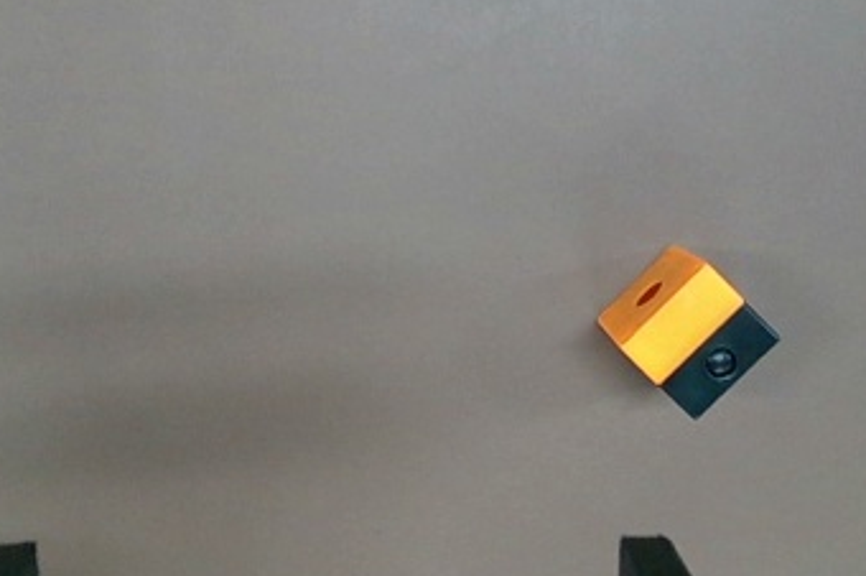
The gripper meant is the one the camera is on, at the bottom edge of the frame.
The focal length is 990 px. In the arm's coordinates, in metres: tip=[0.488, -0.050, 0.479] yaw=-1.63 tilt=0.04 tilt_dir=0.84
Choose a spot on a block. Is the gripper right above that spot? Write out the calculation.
Block: pixel (681, 322)
Where the gripper would land: (392, 219)
Gap right in the image ≈ 0.169 m
Gap up in the image ≈ -0.055 m
Image right, in the arm's axes = (cos(yaw), sin(yaw)) = (cos(-1.63), sin(-1.63)) = (-0.059, -0.998)
Image up, in the arm's axes = (-sin(yaw), cos(yaw)) = (0.998, -0.059)
Move = gap right * image right + gap up * image up = 0.169 * (-0.059, -0.998) + (-0.055) * (0.998, -0.059) = (-0.065, -0.165) m
Goal = tip + move = (0.488, -0.050) + (-0.065, -0.165) = (0.423, -0.215) m
Length of the move = sqrt((-0.065)^2 + (-0.165)^2) = 0.177 m
Lined up (within 0.02 m)? 0.177 >= 0.02, so no
